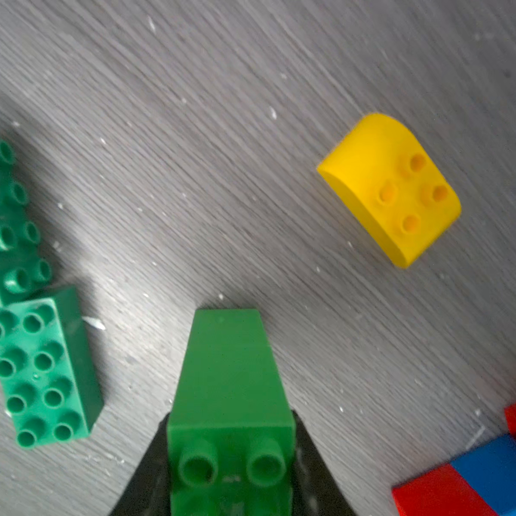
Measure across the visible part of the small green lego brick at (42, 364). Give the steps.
Actual span ≈ 6.0 cm
Edge pixels: (26, 300), (62, 442)
Apparent span = √((62 - 26)² + (442 - 300)²) = 146 px
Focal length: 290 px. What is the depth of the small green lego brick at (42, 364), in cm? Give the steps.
Depth = focal length × actual span / apparent span = 290 × 6.0 / 146 = 11.9 cm
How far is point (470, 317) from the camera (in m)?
0.152
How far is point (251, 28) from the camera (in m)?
0.124
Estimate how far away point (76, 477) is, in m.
0.155
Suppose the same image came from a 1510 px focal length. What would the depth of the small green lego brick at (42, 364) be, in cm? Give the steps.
Depth = focal length × actual span / apparent span = 1510 × 6.0 / 146 = 62.1 cm
